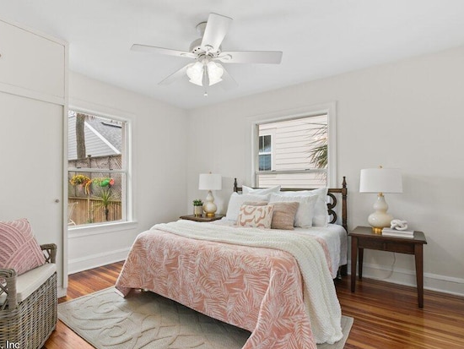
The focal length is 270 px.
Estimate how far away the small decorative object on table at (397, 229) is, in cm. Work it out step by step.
Edge pixels: (382, 229), (413, 232)
Real span ≈ 33.2 cm
Apparent span = √((413 − 382)² + (232 − 229)²) = 31 px
Distance from the camera = focal length × real span / apparent span = 270 × 33.2 / 31 = 289.2 cm
